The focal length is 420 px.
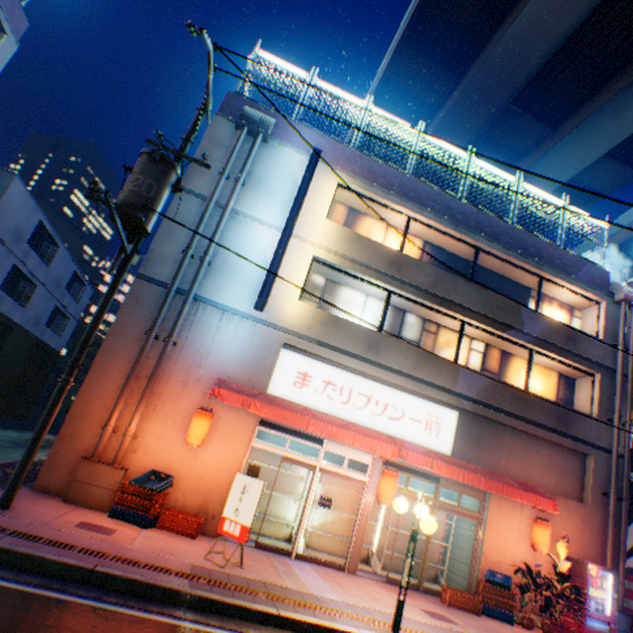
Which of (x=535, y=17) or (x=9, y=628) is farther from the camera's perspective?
(x=535, y=17)

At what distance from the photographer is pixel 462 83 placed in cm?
2475

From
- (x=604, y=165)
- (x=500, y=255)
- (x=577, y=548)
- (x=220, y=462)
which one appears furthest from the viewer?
(x=604, y=165)

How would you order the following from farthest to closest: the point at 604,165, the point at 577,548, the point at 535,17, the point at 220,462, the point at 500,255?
the point at 604,165 → the point at 535,17 → the point at 500,255 → the point at 577,548 → the point at 220,462

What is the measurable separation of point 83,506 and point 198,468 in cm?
259

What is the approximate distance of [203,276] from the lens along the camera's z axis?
12.1 meters

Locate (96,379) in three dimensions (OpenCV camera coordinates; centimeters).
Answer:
(-554, 162, 1055)

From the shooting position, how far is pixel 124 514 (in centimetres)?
908

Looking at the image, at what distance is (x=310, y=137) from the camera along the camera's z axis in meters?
14.5

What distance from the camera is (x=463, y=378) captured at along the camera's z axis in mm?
13375

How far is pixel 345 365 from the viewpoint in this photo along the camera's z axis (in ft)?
41.1

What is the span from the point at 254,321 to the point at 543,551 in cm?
1066

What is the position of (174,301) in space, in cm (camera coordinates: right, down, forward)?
(-391, -38, 1165)

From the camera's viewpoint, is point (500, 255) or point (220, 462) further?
point (500, 255)

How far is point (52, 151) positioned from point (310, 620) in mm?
90501

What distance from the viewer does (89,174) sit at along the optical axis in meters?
78.0

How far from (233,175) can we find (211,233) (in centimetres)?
212

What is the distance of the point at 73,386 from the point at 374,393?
70.8 metres

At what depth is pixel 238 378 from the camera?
11491 millimetres

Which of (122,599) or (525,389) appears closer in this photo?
(122,599)

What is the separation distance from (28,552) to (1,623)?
166 centimetres

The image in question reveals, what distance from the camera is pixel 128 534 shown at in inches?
318

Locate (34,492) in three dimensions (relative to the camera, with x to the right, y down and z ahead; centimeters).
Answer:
(-628, 395, 924)
